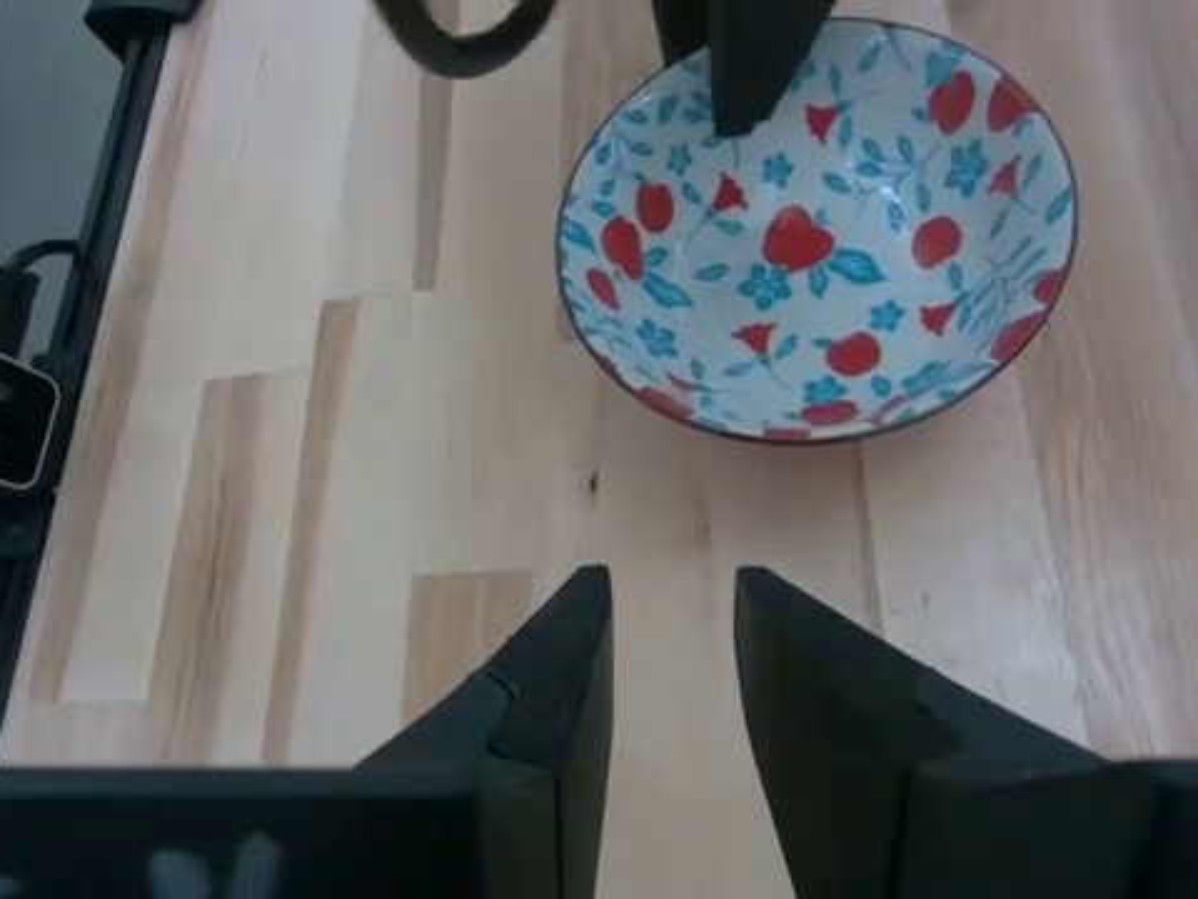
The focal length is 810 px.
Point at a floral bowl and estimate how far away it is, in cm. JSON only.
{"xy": [817, 263], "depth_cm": 23.5}
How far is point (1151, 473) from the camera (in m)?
0.207
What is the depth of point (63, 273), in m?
0.325
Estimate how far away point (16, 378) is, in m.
0.275
